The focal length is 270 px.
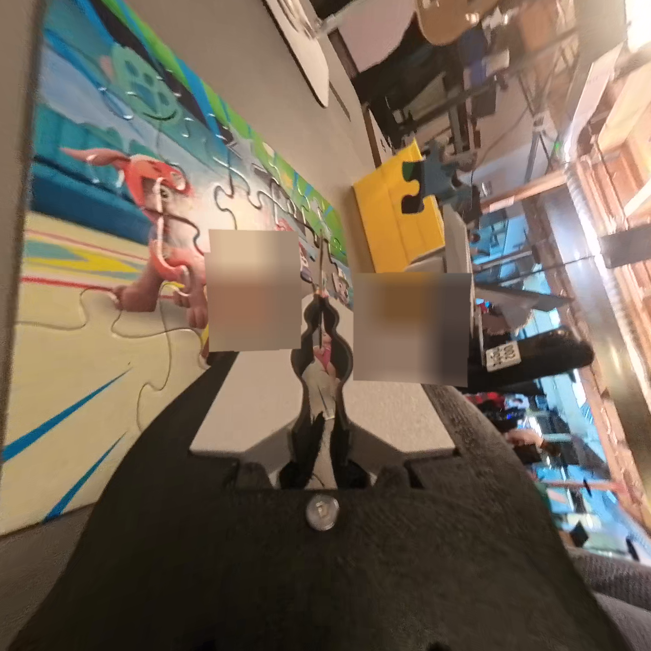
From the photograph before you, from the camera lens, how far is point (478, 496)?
56 mm

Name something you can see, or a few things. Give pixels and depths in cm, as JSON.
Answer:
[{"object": "colourful cartoon puzzle", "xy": [105, 246], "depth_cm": 10.8}]

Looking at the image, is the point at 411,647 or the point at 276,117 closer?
the point at 411,647

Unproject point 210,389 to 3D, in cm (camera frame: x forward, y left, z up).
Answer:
(8.0, 3.3, -1.9)

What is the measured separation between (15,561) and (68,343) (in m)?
0.059

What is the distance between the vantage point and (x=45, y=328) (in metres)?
0.087

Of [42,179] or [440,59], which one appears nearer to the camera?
[42,179]

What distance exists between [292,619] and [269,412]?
40mm

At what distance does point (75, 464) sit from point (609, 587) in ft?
1.290

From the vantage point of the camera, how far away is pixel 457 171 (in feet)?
0.769

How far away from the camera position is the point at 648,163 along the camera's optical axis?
4.121 meters

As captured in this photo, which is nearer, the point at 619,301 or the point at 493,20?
the point at 493,20

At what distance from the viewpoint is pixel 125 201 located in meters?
0.118

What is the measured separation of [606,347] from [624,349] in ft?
0.766

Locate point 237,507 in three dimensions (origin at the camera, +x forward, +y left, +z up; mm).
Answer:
(51, 16, -34)

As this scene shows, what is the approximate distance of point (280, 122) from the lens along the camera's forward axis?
0.873ft

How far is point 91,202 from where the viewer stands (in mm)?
107

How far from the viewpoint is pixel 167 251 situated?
0.427 feet
